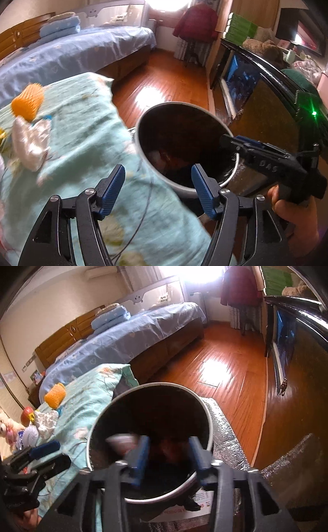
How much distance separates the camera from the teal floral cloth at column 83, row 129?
roughly 16.6 cm
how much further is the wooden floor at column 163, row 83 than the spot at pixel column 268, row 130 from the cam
roughly 100.3 cm
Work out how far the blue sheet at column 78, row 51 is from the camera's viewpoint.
roughly 45.4 cm
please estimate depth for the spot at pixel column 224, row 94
roughly 79.0 cm
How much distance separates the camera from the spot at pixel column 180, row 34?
roughly 160.5 cm
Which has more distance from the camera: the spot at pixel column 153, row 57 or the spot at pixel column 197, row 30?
the spot at pixel column 153, row 57
